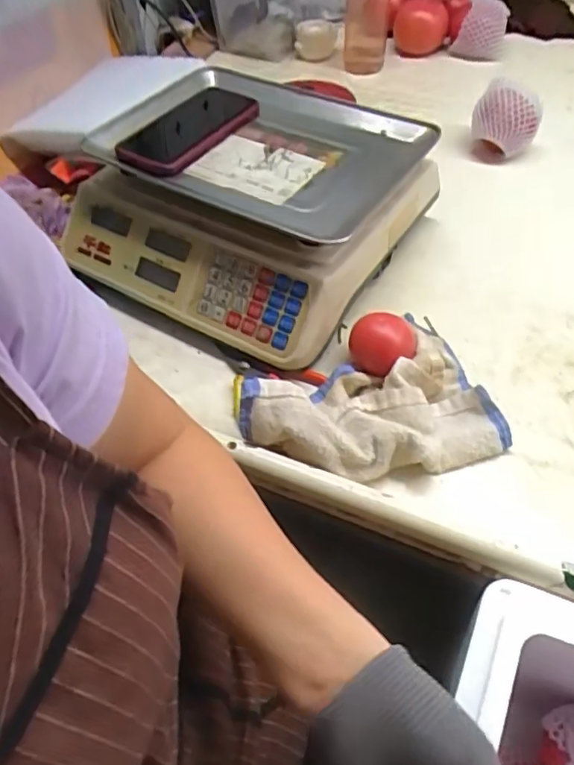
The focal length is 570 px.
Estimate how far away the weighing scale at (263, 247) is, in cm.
65.8
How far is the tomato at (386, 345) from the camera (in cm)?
55.2
